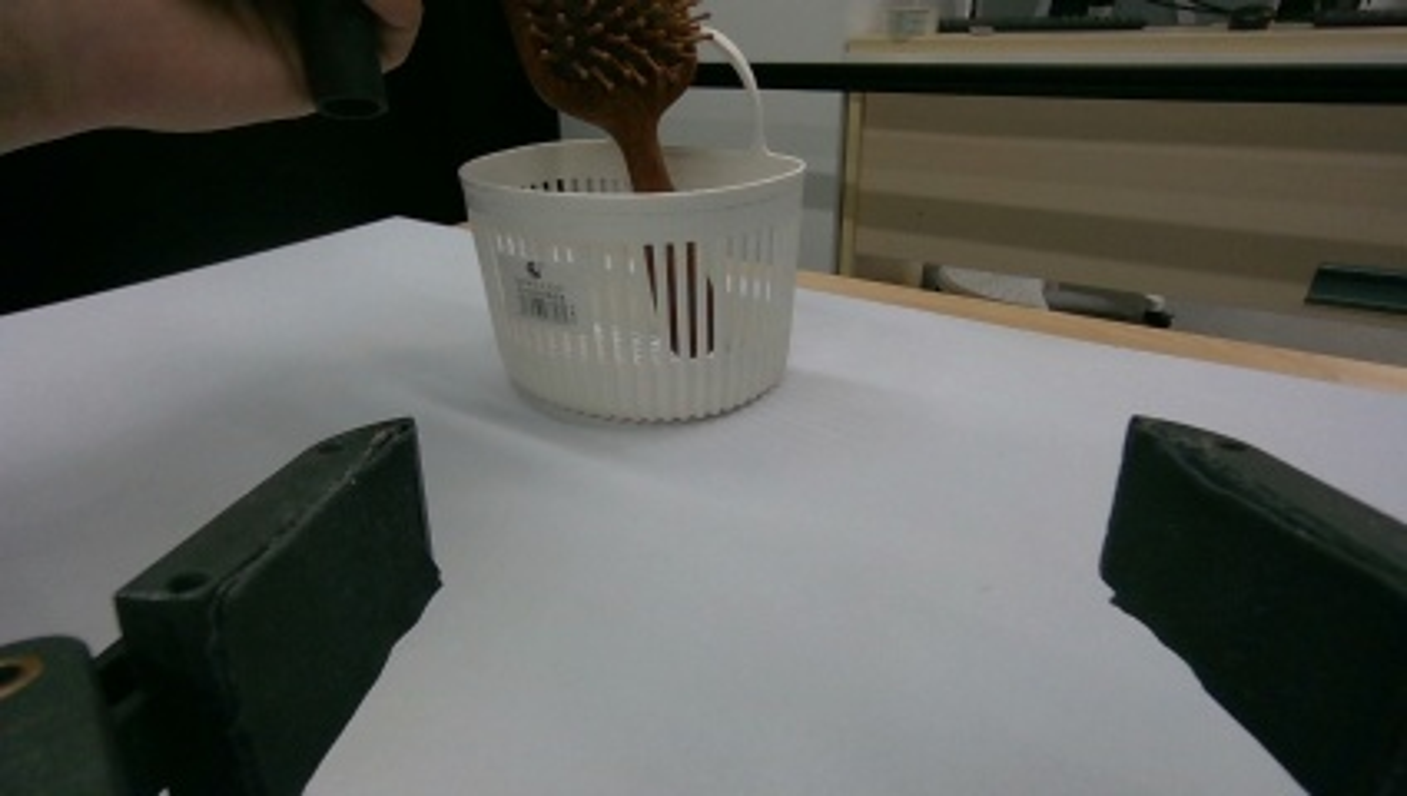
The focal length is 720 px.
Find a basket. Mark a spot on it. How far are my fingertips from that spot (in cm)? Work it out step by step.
Where the fingertips would meet: pixel (758, 439), depth: about 11.2 cm
Basket: pixel (642, 300), depth: about 28.6 cm
Forward = object depth - fingertip depth = 28.6 - 11.2 = 17.4 cm
Right of the fingertips: about -3.2 cm
Down from the fingertips: about -4.5 cm
Distance = sqrt(forward^2 + right^2 + down^2) = sqrt(17.4^2 + (-3.2)^2 + (-4.5)^2) = 18.3 cm
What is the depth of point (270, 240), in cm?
105.2
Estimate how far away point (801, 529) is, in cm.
25.0
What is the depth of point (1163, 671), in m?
0.19
